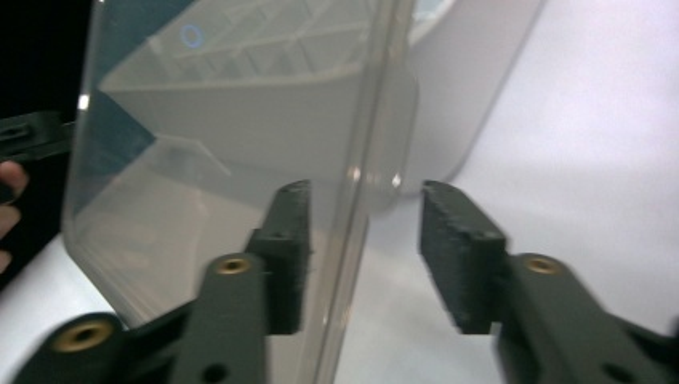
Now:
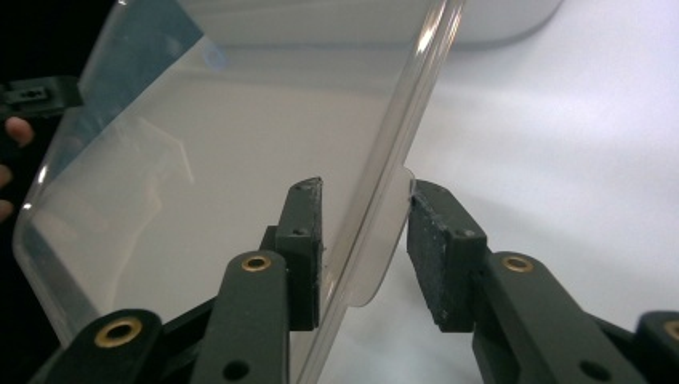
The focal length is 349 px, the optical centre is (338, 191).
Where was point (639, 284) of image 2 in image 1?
out of view
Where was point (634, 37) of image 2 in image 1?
[523, 214]
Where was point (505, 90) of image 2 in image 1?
[407, 257]
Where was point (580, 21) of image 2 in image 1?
[480, 183]
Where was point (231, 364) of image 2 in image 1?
on the gripper
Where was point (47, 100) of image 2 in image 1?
moved
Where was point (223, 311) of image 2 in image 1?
on the gripper
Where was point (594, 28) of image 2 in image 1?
[491, 194]
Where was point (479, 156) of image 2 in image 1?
[374, 339]
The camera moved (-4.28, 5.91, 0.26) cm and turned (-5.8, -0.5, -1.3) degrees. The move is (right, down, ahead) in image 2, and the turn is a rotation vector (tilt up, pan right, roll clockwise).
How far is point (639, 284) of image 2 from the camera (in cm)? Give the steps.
Same point in image 1: out of view, so can't triangulate
Depth by eye ≈ 9.4 cm
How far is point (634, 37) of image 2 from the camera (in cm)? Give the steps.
Same point in image 1: (523, 214)
Lens distortion: small
Without the rotation = (523, 214) rotated by (5.8, 0.5, 1.3) degrees = (526, 183)
Parallax in y = 183 − 37 = 146 px
Pixels from centre = 183 − 191 = -8 px
Depth = (focal length × move down − pixels from centre × move ahead) / parallax = (349 × 5.91 − (-8) × 0.26) / 146 = (2062.59 − (-2.08)) / 146 = 2064.67 / 146 = 14.1 cm
